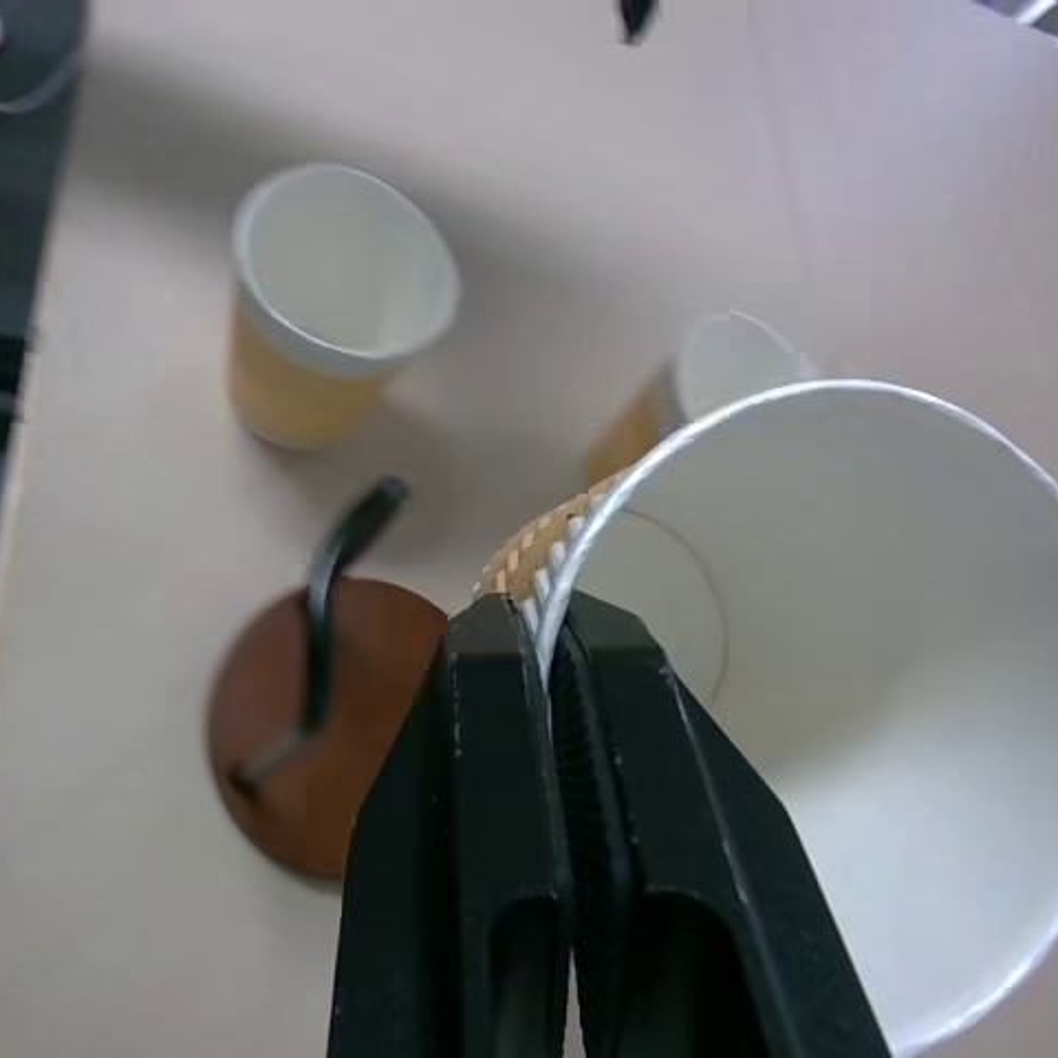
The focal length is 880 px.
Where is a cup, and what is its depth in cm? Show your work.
Location: (347, 276)
Edge pixels: (341, 436), (350, 167)
Apparent size = sqrt((350 - 341)**2 + (436 - 167)**2) = 269 px
True size ~ 9.5 cm
Distance = focal length * true size / apparent size = 880 * 9.5 / 269 = 31.1 cm
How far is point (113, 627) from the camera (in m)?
0.298
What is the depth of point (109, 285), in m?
0.346
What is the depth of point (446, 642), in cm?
7.8
